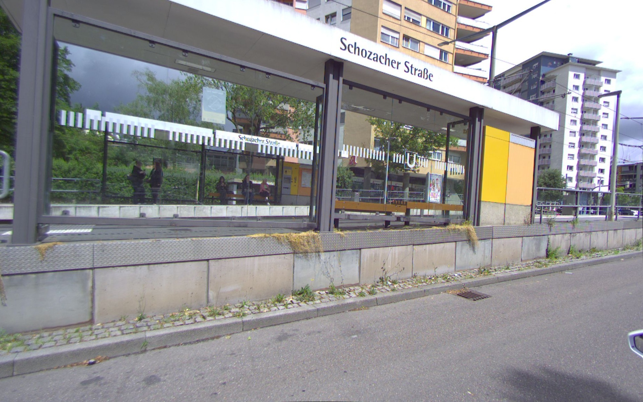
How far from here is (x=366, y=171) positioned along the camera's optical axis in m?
34.2

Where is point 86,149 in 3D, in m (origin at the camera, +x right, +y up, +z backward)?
(-20.89, 4.53, -29.01)

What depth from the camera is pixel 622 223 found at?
11.0 meters

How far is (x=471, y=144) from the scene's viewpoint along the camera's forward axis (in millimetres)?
6900

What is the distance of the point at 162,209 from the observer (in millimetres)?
11822

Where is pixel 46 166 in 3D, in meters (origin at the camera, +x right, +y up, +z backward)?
(-3.31, 0.42, -3.92)

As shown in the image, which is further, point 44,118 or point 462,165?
point 462,165

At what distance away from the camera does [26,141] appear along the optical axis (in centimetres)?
326

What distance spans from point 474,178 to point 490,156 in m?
0.68

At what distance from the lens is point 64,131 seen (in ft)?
87.7

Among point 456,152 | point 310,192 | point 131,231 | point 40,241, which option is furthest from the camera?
point 456,152

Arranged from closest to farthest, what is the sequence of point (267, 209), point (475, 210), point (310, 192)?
point (310, 192)
point (475, 210)
point (267, 209)

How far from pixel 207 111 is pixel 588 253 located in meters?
10.2

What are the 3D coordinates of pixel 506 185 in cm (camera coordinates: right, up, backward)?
(419, 39, -756)

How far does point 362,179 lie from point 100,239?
31.5 meters

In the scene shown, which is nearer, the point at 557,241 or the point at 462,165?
the point at 462,165

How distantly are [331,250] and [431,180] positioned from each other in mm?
18577

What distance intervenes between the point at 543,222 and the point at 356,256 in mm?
5932

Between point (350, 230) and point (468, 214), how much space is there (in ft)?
10.1

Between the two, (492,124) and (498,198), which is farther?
(492,124)

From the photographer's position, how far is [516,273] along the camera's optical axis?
676 cm

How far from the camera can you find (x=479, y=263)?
275 inches

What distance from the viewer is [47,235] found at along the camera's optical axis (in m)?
3.86
